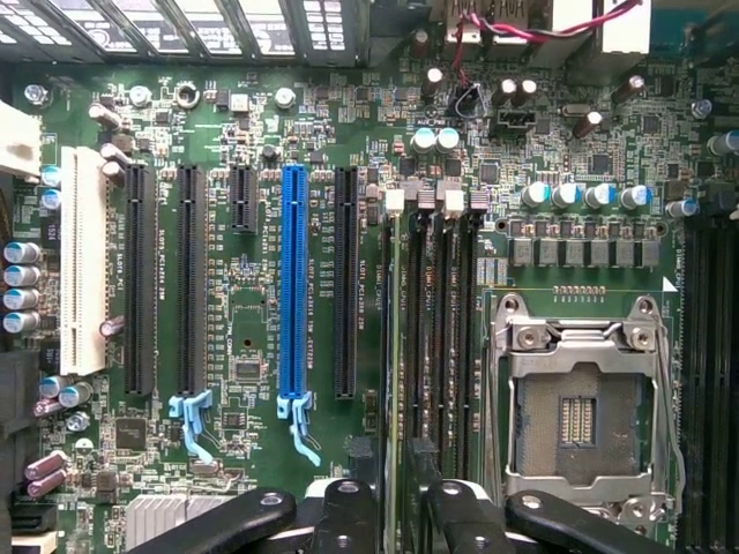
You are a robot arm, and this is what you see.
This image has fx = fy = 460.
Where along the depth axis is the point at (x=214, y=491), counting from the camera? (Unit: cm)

The depth is 18.5 cm.

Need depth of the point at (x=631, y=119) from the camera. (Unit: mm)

It's roughly 186 mm from the lens.

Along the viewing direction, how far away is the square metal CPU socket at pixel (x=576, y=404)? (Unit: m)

Looks like 0.185 m.

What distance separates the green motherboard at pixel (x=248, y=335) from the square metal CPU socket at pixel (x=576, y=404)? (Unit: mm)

Approximately 137 mm.

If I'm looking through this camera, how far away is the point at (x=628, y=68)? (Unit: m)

0.169 m, roughly.

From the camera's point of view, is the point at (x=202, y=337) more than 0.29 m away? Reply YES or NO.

NO

